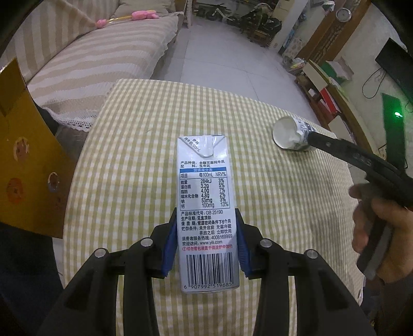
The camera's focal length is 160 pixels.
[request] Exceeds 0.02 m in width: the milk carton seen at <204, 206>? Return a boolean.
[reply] true
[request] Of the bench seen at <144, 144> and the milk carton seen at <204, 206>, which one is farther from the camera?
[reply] the bench
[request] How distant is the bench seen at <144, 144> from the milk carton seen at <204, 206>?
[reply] 111 mm
